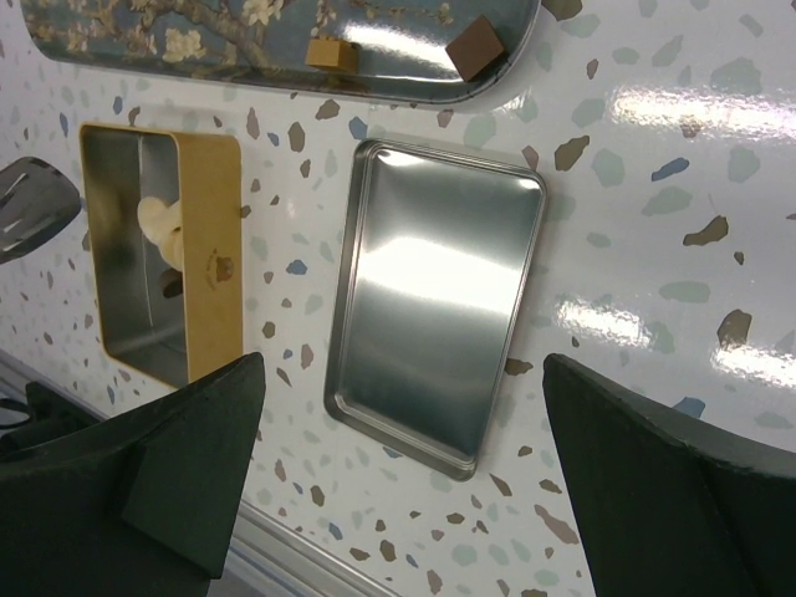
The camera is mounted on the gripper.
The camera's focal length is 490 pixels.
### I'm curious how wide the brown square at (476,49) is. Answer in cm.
Around 2.3 centimeters, I'd say.

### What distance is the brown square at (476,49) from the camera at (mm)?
It's roughly 232 millimeters from the lens.

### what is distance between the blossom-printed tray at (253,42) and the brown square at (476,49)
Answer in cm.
16.6 centimeters or so.

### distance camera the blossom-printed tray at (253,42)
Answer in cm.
Close to 31.7 centimeters.

